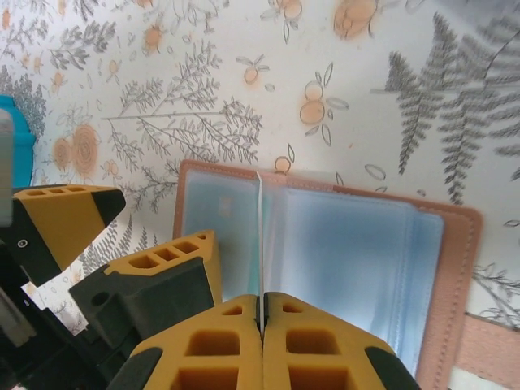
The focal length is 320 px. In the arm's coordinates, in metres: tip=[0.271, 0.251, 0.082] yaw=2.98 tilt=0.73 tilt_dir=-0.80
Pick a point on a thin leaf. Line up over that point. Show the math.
Thin leaf: pixel (336, 103)
Going straight down, the gripper lands at: (345, 263)
Gap right in the image: about -0.006 m
Gap up in the image: about 0.072 m
Image right, in the arm's axes = (cos(yaw), sin(yaw)) = (cos(2.98), sin(2.98)) = (-0.987, 0.161)
Image up, in the arm's axes = (-sin(yaw), cos(yaw)) = (-0.161, -0.987)
Move = gap right * image right + gap up * image up = -0.006 * (-0.987, 0.161) + 0.072 * (-0.161, -0.987) = (-0.006, -0.072) m
Goal = tip + move = (0.271, 0.251) + (-0.006, -0.072) = (0.265, 0.179) m
Distance to move = sqrt((-0.006)^2 + (-0.072)^2) = 0.072 m
Lined up to begin with (within 0.02 m)? 0.072 >= 0.02, so no
